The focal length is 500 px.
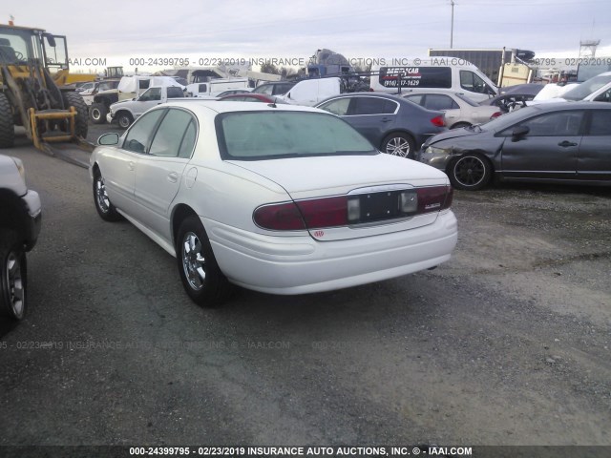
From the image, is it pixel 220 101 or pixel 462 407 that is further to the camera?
pixel 220 101

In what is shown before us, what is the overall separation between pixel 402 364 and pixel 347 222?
94cm

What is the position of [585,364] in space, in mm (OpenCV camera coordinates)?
(1719, 835, 3070)

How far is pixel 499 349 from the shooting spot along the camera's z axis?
325 centimetres

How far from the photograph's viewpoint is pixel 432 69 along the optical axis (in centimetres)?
1688

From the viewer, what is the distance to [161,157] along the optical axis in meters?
4.30

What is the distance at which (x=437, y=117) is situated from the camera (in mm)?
10172

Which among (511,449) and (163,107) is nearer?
(511,449)

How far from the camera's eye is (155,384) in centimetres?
286

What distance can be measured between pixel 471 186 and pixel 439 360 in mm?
5513

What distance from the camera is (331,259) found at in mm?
3117

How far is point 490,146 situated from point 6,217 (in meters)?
6.73

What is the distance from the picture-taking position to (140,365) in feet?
9.98

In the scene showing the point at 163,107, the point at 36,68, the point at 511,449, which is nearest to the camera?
the point at 511,449

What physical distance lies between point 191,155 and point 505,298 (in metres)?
2.75

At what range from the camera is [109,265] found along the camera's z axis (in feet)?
15.4

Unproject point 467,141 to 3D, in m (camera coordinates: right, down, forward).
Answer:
(2.60, -1.41, 8.05)

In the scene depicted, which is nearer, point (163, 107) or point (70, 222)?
point (163, 107)

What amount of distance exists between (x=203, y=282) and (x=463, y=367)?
1843 mm

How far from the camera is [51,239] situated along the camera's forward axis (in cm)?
545

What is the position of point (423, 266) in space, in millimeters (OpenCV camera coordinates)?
(839, 268, 3561)

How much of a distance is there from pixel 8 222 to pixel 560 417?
3856 mm

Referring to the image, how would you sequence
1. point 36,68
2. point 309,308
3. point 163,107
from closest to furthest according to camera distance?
1. point 309,308
2. point 163,107
3. point 36,68
